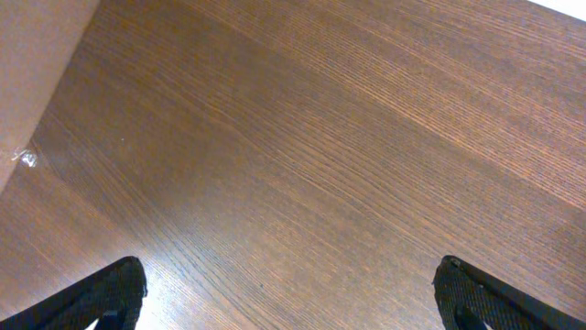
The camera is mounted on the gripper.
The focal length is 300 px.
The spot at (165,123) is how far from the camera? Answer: It's 36 centimetres away.
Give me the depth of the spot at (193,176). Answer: 35 centimetres, roughly.
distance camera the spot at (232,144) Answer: Looks like 34 centimetres.
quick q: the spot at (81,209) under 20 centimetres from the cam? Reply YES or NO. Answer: NO.
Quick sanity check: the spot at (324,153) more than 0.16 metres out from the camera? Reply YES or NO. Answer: YES.
